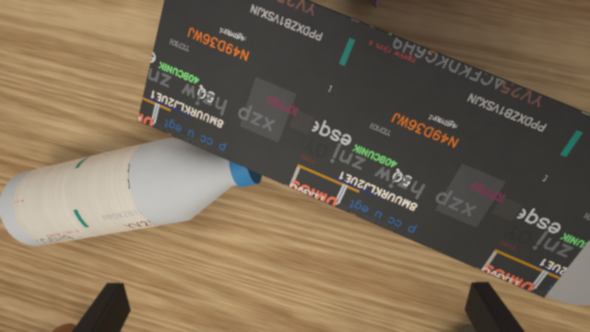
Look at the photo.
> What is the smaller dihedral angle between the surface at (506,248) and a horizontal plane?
Approximately 0 degrees
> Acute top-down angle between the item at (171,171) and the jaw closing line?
Approximately 14 degrees
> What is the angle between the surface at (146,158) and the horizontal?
Approximately 51 degrees
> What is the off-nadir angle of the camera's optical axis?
Approximately 21 degrees
